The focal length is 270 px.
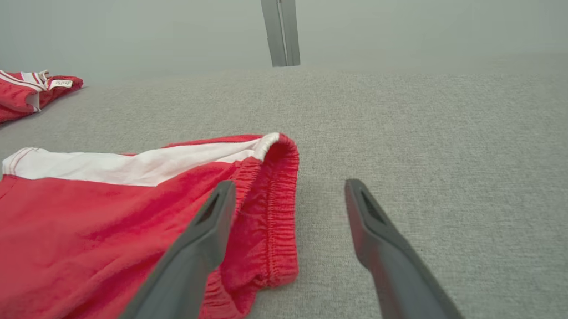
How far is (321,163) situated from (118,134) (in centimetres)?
24.1

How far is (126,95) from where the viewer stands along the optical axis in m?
0.402

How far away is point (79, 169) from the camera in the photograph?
0.803 feet

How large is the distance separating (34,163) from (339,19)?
0.612 m

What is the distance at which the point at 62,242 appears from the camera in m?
0.189

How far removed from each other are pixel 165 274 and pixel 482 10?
75.1 centimetres

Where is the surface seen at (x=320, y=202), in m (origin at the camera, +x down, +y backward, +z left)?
(0.033, -0.207, -0.028)

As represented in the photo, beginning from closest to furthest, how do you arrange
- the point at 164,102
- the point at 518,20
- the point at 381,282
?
the point at 381,282 → the point at 164,102 → the point at 518,20

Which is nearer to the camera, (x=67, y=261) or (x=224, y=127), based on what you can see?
(x=67, y=261)

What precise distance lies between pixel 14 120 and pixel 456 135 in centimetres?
59.5

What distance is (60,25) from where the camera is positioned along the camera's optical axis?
72.6 centimetres

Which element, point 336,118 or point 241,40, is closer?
point 336,118

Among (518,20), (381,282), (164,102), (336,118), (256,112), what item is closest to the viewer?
(381,282)

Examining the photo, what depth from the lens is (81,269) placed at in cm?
17.3

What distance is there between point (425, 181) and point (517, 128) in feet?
0.375

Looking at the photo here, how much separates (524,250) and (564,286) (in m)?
0.025

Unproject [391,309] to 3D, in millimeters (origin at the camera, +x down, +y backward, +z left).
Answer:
(37, -66, -27)

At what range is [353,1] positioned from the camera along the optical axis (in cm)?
59.6

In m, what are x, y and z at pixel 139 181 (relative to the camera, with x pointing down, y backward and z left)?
(0.018, -0.222, 0.119)

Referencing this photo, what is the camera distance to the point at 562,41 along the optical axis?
1.897 feet

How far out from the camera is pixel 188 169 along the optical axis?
201mm

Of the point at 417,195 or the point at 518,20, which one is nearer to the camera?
the point at 417,195

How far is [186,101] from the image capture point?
356 mm
